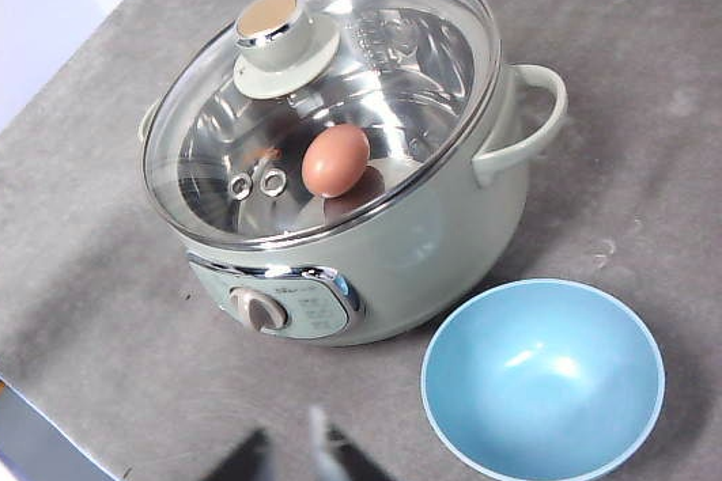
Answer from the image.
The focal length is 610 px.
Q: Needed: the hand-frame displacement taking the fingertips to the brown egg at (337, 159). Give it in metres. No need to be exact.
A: Travel 0.03 m to the right, 0.02 m up and 0.32 m forward.
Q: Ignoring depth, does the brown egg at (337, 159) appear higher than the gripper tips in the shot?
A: Yes.
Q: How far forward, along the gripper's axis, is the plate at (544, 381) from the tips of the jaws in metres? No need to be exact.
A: 0.21 m more.
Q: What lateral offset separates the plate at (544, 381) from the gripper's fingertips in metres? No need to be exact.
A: 0.15 m to the right, roughly.
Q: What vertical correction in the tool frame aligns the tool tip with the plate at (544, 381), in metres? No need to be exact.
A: The up/down offset of the plate at (544, 381) from the tool axis, in gripper coordinates, is 0.09 m down.
